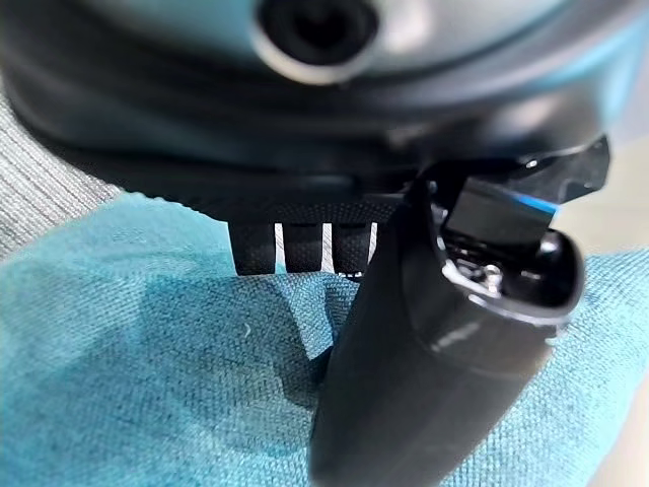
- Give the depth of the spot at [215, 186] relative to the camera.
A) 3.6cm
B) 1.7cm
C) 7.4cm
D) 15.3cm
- C
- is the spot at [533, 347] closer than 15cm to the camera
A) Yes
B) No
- A
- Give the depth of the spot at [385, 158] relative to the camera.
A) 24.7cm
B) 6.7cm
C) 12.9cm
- B
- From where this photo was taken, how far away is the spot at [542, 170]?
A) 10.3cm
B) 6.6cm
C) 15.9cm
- B
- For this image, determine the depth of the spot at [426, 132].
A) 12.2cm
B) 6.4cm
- B
